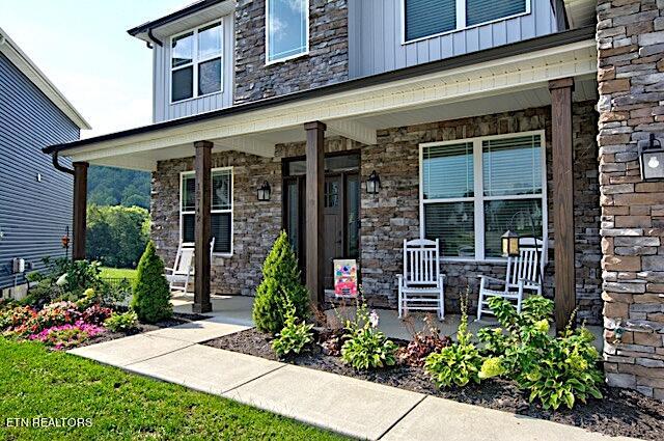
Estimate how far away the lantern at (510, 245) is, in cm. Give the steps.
Opposite edges: (509, 229), (509, 256)
Real span ~ 27.2 cm
Span in pixels = 256 - 229 = 27 px
Focal length ~ 460 px
Distance = focal length * real span / span in pixels = 460 * 27.2 / 27 = 463.4 cm
